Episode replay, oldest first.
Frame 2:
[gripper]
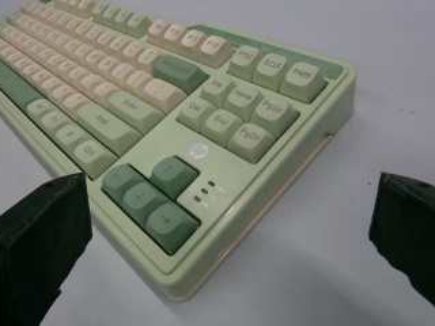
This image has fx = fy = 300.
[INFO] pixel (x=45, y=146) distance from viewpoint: 18 centimeters
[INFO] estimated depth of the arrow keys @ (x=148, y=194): 14 centimeters
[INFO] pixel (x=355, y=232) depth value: 14 centimeters
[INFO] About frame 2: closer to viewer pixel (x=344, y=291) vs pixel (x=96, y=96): pixel (x=344, y=291)
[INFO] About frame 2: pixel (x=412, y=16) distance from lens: 24 centimeters
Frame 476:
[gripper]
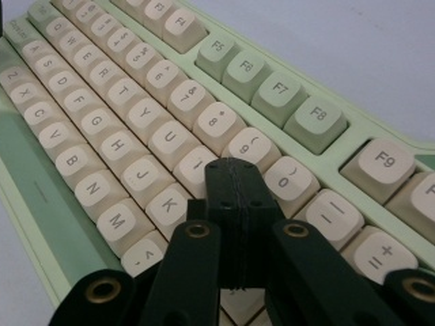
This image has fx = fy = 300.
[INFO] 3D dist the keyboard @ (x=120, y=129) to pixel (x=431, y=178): 12 centimeters
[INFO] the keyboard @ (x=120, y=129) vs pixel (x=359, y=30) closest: the keyboard @ (x=120, y=129)
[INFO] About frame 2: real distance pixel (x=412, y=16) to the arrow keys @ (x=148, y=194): 25 centimeters
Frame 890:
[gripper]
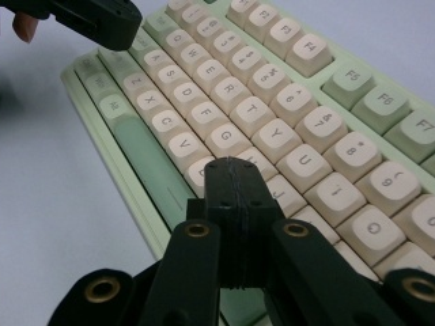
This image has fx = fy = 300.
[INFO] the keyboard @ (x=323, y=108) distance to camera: 14 centimeters
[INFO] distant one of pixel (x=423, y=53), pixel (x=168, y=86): pixel (x=423, y=53)
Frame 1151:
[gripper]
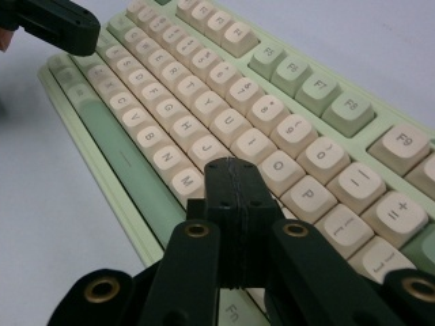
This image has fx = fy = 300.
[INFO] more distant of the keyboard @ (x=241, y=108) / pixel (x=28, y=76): pixel (x=28, y=76)
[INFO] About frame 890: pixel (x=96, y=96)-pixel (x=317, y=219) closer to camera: pixel (x=317, y=219)
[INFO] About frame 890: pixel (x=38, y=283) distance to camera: 15 centimeters
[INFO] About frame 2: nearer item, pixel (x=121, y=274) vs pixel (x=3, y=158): pixel (x=121, y=274)
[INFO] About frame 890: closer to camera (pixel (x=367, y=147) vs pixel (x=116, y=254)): pixel (x=367, y=147)
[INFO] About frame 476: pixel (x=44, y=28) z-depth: 18 centimeters
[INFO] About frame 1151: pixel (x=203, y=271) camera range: 5 centimeters
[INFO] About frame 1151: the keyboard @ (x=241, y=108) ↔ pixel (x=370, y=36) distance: 13 centimeters
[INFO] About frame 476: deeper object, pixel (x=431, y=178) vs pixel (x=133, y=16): pixel (x=133, y=16)
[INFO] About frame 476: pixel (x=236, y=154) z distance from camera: 12 centimeters
